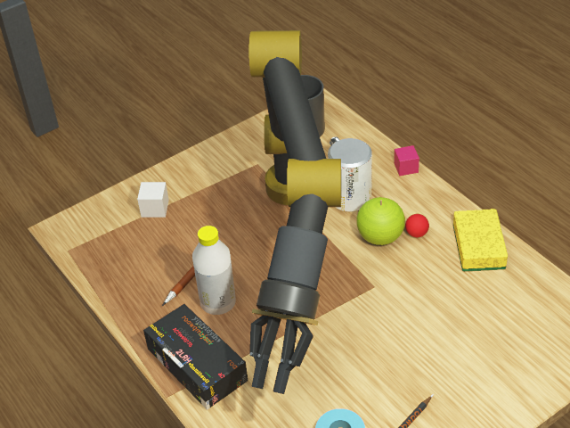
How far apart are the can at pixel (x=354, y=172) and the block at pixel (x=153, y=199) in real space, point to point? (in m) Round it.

0.3 m

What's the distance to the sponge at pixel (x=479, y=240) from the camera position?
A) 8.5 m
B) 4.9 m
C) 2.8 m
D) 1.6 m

D

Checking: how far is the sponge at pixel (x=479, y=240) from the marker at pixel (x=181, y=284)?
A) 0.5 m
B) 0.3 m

A

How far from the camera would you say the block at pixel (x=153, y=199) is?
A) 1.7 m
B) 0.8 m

A

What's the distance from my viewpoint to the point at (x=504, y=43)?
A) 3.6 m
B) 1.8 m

A

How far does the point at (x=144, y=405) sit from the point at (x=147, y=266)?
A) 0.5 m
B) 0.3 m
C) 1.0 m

C

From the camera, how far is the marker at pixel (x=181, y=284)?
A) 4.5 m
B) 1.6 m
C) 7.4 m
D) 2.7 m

B

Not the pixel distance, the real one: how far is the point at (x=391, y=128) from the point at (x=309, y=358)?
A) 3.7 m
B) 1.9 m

B

